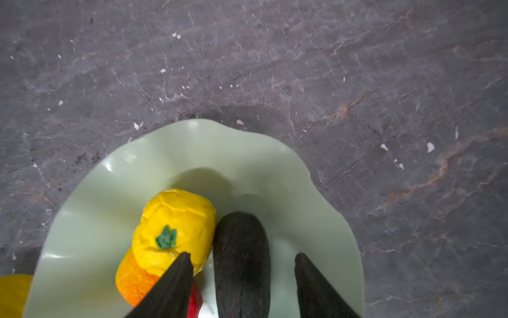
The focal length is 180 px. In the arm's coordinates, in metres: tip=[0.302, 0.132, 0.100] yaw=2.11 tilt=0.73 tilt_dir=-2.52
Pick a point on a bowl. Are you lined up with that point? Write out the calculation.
Bowl: at (239, 168)
Spot straight below the gripper: (246, 246)
Gap right in the picture: about -0.006 m
Gap up in the picture: about 0.056 m
Picture right, in the arm's axes = (cos(yaw), sin(yaw)) = (cos(2.11), sin(2.11)) = (-0.513, 0.858)
Picture up, in the arm's axes = (-sin(yaw), cos(yaw)) = (-0.858, -0.513)
Move = gap right * picture right + gap up * picture up = -0.006 * (-0.513, 0.858) + 0.056 * (-0.858, -0.513) = (-0.045, -0.034) m
Target = tip + move = (0.302, 0.132) + (-0.045, -0.034) = (0.257, 0.098) m
Distance to move = sqrt((-0.045)^2 + (-0.034)^2) = 0.056 m
Lined up (within 0.02 m)? 0.056 >= 0.02, so no
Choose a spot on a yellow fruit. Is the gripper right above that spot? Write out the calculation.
Yellow fruit: at (178, 210)
Spot straight below the gripper: (246, 246)
Gap right in the picture: about -0.048 m
Gap up in the picture: about 0.024 m
Picture right, in the arm's axes = (cos(yaw), sin(yaw)) = (cos(2.11), sin(2.11)) = (-0.513, 0.858)
Picture up, in the arm's axes = (-sin(yaw), cos(yaw)) = (-0.858, -0.513)
Move = gap right * picture right + gap up * picture up = -0.048 * (-0.513, 0.858) + 0.024 * (-0.858, -0.513) = (0.004, -0.053) m
Target = tip + move = (0.302, 0.132) + (0.004, -0.053) = (0.306, 0.079) m
Distance to move = sqrt(0.004^2 + (-0.053)^2) = 0.053 m
Lined up (within 0.02 m)? 0.053 >= 0.02, so no
